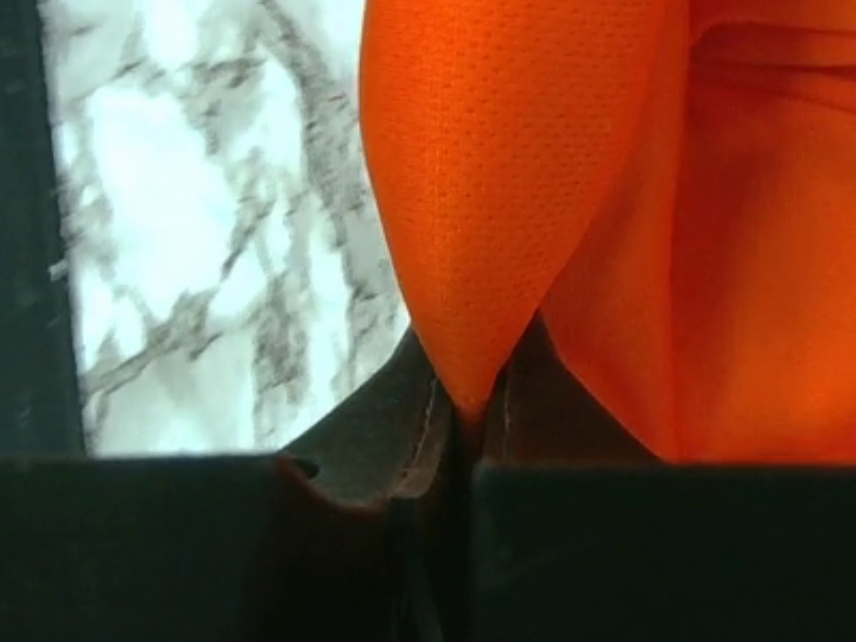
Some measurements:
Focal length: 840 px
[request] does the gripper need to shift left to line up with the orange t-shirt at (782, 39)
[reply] no
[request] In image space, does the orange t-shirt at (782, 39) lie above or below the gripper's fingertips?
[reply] above
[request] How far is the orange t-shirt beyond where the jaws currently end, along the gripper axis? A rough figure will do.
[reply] 3cm
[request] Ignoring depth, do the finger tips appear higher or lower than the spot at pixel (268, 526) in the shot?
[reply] higher
